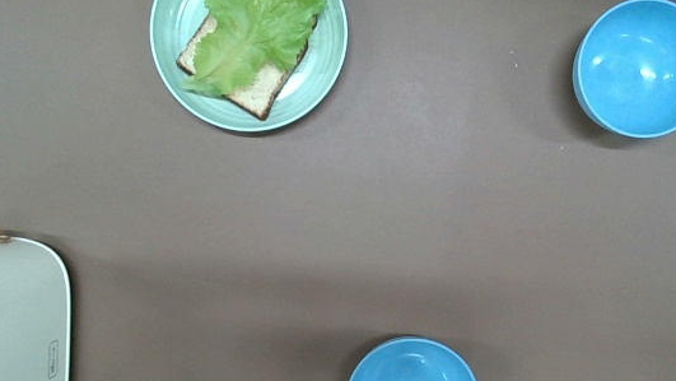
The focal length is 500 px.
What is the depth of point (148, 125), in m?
0.518
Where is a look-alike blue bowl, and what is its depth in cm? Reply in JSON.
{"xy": [644, 59], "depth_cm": 50.6}
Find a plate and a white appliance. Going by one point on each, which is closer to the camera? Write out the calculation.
Plate: at (178, 9), depth ≈ 49.7 cm
White appliance: at (8, 283), depth ≈ 43.5 cm
Compare the depths: 43.5 < 49.7
Closer: white appliance
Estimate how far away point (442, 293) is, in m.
0.536
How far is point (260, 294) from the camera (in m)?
0.534
